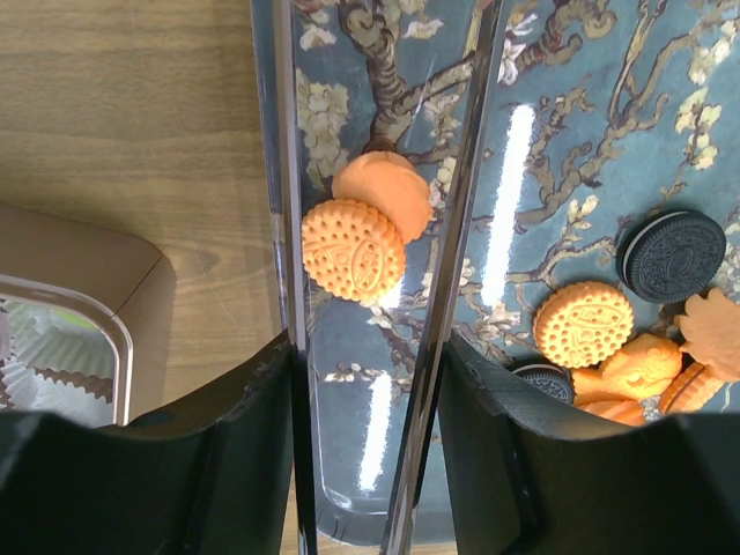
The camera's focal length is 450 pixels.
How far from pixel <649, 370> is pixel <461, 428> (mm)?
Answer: 180 mm
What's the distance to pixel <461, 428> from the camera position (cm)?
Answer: 10 cm
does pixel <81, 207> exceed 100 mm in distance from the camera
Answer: yes
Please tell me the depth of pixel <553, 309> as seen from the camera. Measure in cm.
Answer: 22 cm
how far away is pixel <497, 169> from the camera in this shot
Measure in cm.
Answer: 19 cm
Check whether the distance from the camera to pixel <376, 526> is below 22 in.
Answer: yes
